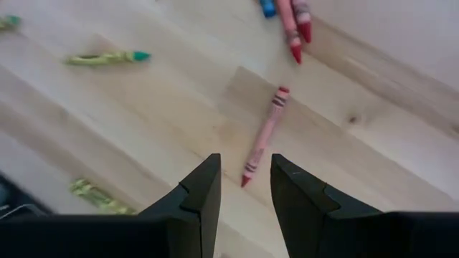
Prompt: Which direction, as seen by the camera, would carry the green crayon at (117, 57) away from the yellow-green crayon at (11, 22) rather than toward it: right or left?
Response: Right.

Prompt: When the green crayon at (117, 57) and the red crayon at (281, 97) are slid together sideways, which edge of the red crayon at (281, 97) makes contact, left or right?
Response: Left.

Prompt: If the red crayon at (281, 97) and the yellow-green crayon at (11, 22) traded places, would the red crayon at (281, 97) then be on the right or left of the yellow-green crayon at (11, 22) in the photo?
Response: Left.

